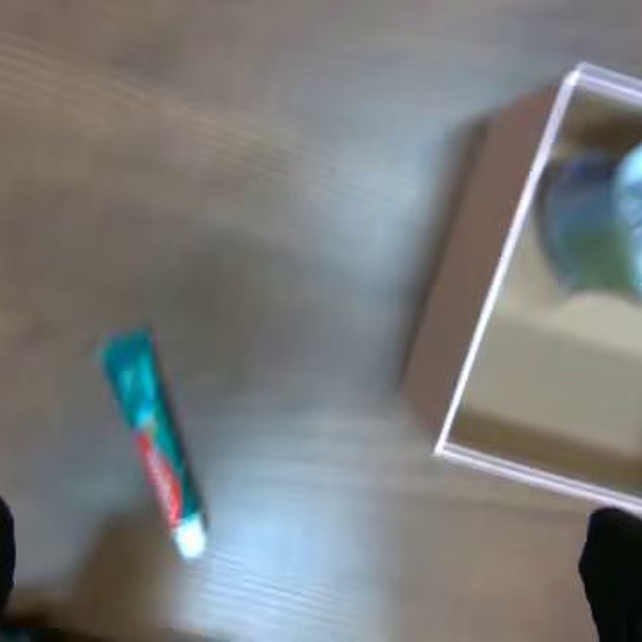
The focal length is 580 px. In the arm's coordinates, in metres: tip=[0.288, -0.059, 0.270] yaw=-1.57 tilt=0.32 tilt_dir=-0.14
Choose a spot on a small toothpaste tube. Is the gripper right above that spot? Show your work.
Small toothpaste tube: pixel (129, 353)
Where the gripper would land: (282, 314)
Offset right in the picture: about -0.097 m
Offset up in the picture: about -0.025 m
Picture right, in the arm's axes = (cos(yaw), sin(yaw)) = (cos(-1.57), sin(-1.57)) = (0.001, -1.000)
Picture up, in the arm's axes = (-sin(yaw), cos(yaw)) = (1.000, 0.001)
Move = offset right * picture right + offset up * picture up = -0.097 * (0.001, -1.000) + (-0.025) * (1.000, 0.001) = (-0.025, 0.097) m
Goal = tip + move = (0.288, -0.059) + (-0.025, 0.097) = (0.263, 0.038) m
Distance to move = sqrt((-0.025)^2 + 0.097^2) = 0.100 m
Lined up (within 0.02 m)? 0.100 >= 0.02, so no
